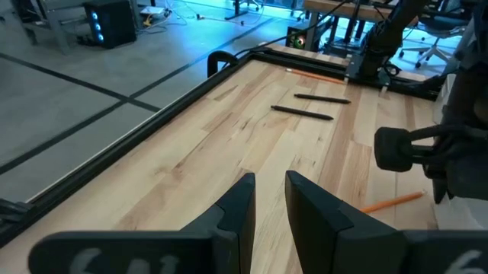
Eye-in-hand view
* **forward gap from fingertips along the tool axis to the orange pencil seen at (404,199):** 24.1 centimeters
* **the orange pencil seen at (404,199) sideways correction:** 24.2 centimeters to the right
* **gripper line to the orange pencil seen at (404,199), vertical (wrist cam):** 16.8 centimeters down
